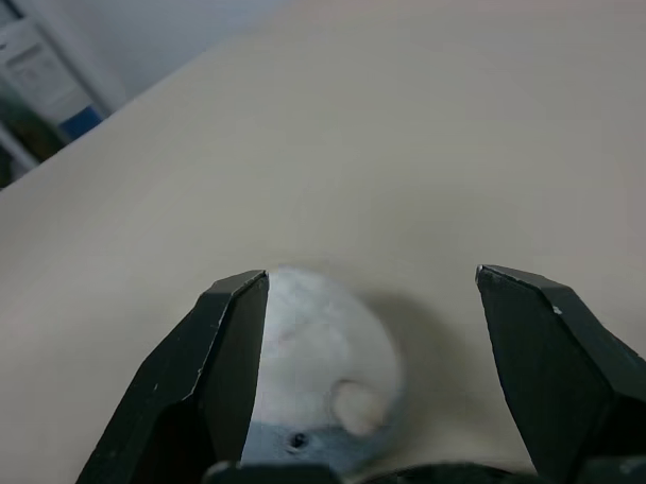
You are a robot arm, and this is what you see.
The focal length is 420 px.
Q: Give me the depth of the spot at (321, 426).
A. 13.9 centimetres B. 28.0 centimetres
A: A
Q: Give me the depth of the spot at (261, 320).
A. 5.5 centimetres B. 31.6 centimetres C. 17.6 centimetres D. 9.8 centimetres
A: D
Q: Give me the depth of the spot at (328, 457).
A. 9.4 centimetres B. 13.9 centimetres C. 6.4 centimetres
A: B
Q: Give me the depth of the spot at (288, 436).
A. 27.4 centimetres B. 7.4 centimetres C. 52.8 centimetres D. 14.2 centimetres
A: D
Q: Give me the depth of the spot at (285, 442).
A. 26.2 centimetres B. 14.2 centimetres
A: B
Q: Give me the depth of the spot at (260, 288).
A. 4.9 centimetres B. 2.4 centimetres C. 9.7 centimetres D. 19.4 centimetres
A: C
